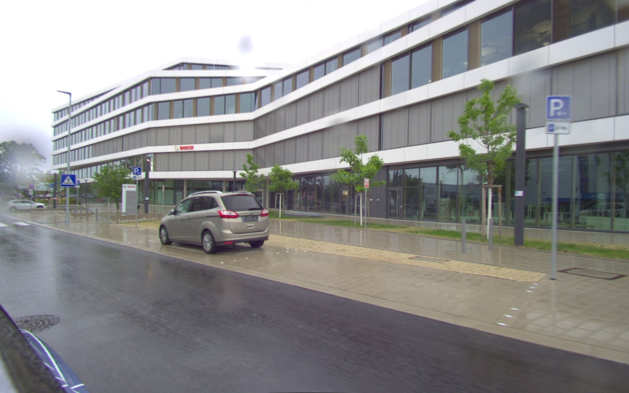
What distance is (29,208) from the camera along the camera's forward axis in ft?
135

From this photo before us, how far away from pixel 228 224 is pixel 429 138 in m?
19.1

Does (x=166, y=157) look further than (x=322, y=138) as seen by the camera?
Yes

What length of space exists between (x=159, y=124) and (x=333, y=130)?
117 ft

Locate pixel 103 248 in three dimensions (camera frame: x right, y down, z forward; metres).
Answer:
(-6.26, 1.57, 9.91)

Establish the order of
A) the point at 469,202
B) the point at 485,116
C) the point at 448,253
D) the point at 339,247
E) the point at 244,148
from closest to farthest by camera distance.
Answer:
the point at 448,253 < the point at 339,247 < the point at 485,116 < the point at 244,148 < the point at 469,202

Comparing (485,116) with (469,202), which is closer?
(485,116)

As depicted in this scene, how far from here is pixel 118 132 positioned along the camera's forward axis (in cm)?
6427

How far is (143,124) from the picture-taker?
187ft

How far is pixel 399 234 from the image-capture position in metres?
13.8

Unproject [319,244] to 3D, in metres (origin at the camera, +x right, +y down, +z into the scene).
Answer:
(0.30, 1.53, 10.43)

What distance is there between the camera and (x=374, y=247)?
983 centimetres

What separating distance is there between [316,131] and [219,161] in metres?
21.7

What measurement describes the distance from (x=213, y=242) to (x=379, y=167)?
1228 cm

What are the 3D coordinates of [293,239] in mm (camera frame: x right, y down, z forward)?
(-577, 1549, 11866)

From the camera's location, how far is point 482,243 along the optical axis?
11.0m

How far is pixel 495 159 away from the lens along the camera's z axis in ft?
38.2

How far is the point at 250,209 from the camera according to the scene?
891 centimetres

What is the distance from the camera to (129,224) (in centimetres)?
2019

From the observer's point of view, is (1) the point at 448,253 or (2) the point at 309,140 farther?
(2) the point at 309,140

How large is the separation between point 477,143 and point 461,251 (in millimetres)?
13635

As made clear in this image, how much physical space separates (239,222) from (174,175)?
4948 cm

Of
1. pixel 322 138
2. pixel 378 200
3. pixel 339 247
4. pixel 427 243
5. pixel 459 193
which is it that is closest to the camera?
pixel 339 247
